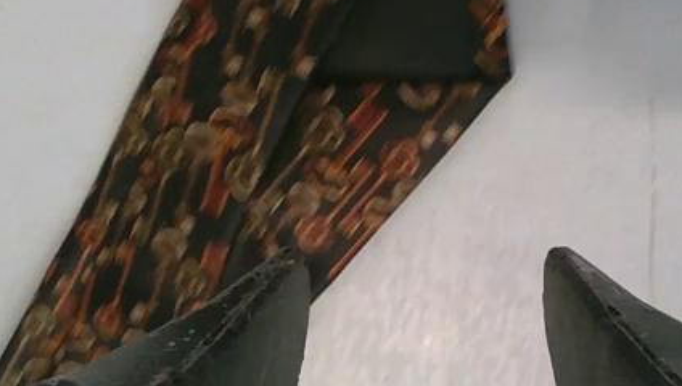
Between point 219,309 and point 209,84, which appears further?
point 209,84

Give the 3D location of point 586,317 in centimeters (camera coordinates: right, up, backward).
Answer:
(3.8, -1.9, -10.3)

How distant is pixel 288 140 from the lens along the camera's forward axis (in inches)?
7.48

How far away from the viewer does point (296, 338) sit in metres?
0.14

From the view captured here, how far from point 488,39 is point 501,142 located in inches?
1.09

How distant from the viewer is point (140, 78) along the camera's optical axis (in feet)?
0.67

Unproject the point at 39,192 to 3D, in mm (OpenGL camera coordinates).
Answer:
(-93, 0, -227)

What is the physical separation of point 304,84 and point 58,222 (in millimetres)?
100

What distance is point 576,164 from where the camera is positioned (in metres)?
0.18

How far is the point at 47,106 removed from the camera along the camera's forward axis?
0.21 meters

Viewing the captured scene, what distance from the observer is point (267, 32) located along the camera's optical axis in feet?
0.59

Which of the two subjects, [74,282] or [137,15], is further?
[74,282]

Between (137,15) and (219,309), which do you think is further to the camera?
(137,15)

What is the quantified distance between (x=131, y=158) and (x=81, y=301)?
0.05 m

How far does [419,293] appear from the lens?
0.20 m

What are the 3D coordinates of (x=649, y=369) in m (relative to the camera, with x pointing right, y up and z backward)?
(0.037, -0.021, -0.080)

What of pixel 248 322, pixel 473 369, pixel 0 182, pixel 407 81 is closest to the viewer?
pixel 248 322

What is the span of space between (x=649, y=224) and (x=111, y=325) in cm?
16.2

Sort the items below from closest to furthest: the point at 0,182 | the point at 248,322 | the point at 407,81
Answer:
the point at 248,322, the point at 407,81, the point at 0,182

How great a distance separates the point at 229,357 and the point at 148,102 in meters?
0.12

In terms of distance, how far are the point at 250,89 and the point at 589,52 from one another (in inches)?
3.47

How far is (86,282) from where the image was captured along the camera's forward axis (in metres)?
0.22

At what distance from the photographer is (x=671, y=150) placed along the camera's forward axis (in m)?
0.17
